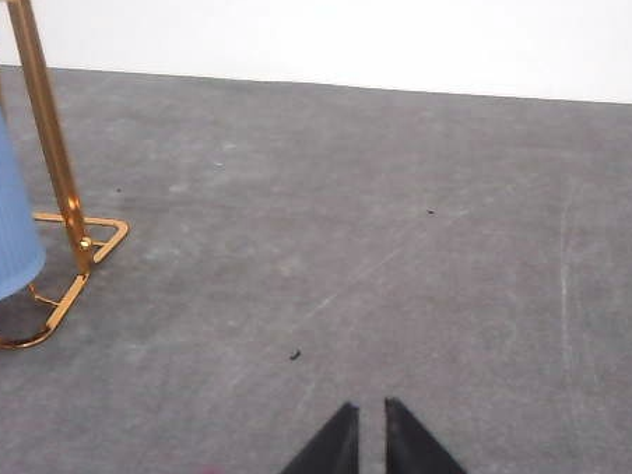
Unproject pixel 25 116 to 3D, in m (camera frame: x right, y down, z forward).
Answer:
(-0.256, -0.106, 0.597)

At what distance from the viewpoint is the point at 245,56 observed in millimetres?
704

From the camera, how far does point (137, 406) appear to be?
0.285 m

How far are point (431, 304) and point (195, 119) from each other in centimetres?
33.9

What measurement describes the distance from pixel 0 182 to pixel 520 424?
9.74 inches

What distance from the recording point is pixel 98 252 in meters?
0.391

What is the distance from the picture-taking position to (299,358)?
1.020ft

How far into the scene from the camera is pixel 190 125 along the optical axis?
58.7cm

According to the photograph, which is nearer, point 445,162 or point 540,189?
point 540,189

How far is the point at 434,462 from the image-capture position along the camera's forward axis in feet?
0.312

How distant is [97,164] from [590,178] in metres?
0.390

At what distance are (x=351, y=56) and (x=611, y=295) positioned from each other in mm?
422

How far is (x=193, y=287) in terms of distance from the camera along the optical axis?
1.197ft

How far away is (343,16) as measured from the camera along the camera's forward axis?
0.668 m

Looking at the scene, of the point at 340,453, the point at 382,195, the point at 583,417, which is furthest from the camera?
the point at 382,195

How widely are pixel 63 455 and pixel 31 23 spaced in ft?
0.631

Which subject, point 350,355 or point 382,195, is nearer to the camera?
point 350,355

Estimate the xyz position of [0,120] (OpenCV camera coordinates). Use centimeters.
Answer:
(-13.3, -4.9, 28.5)

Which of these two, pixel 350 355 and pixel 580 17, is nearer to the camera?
pixel 350 355

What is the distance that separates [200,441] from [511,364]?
152 mm

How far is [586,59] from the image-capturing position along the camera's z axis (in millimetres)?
651

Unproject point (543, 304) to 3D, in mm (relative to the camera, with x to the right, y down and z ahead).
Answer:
(130, 38, 350)

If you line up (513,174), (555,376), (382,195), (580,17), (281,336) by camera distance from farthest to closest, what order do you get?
(580,17)
(513,174)
(382,195)
(281,336)
(555,376)
